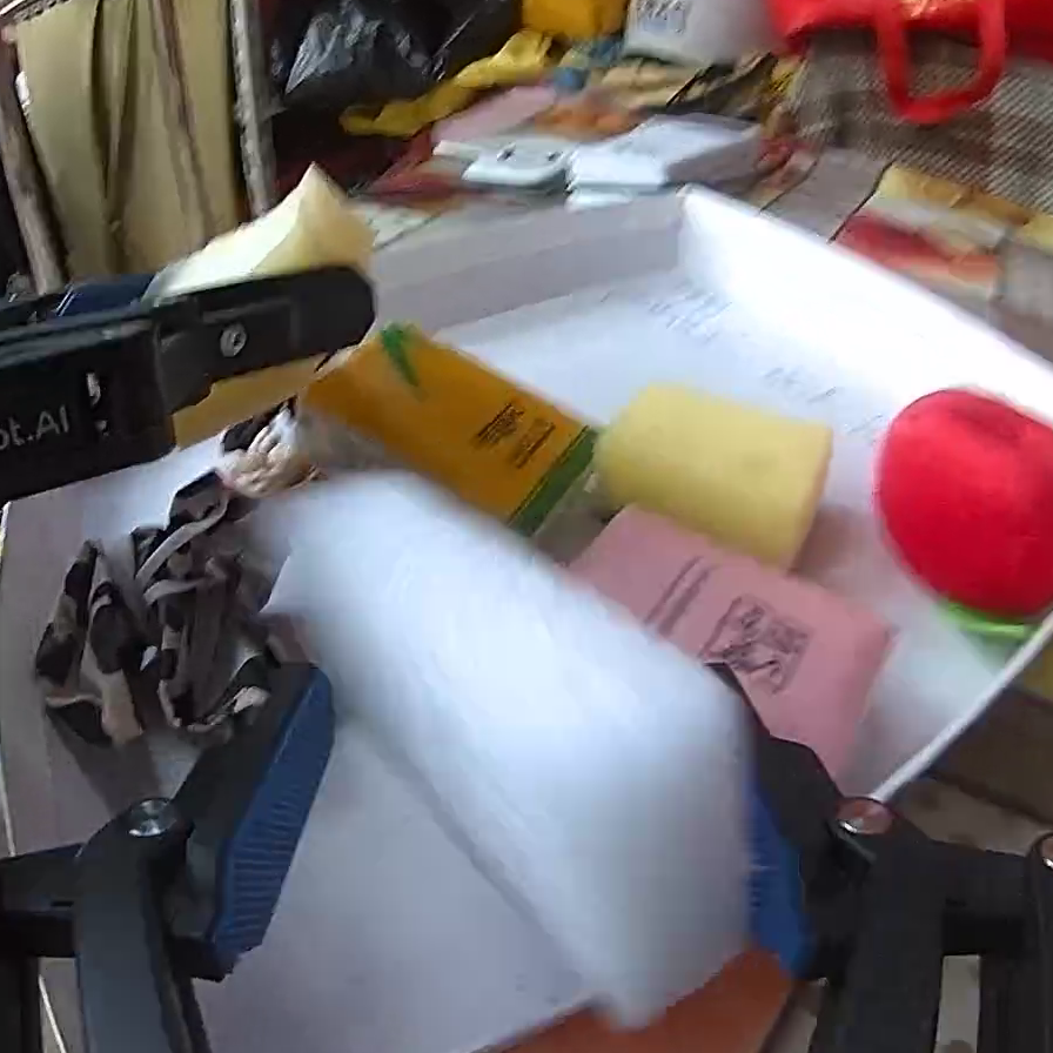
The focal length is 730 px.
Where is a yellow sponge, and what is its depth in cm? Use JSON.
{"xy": [711, 474], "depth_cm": 17.8}
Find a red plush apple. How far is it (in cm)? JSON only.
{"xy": [993, 503], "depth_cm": 14.8}
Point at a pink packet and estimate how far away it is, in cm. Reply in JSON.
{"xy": [735, 632], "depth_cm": 14.6}
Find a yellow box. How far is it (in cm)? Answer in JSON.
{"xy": [458, 409], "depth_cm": 18.5}
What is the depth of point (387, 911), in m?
0.125
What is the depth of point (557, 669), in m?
0.106
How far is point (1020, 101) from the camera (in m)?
0.466
